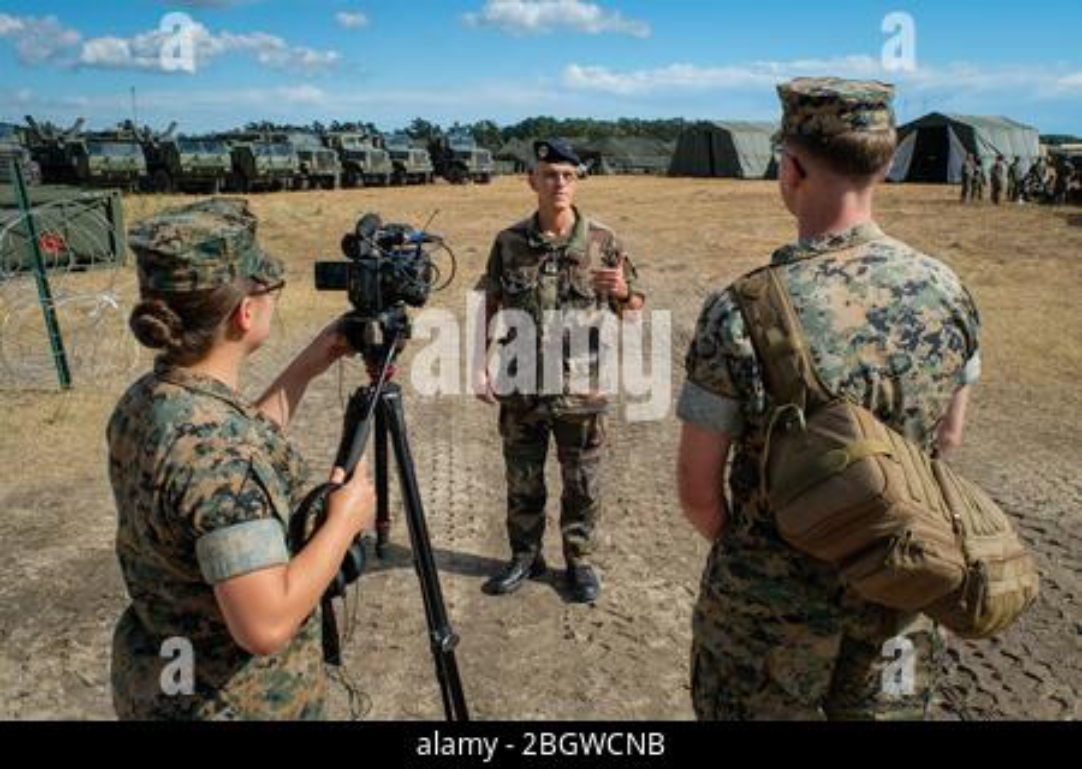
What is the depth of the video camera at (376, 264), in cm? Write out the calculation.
Edge pixels: (314, 267), (456, 266)
Actual size ≈ 36.3 cm
Size in the image = sqrt((456 - 314)^2 + (267 - 266)^2) = 142 px
Focal length ≈ 900 px
Distance from the camera = focal length * actual size / size in the image = 900 * 36.3 / 142 = 230.1 cm
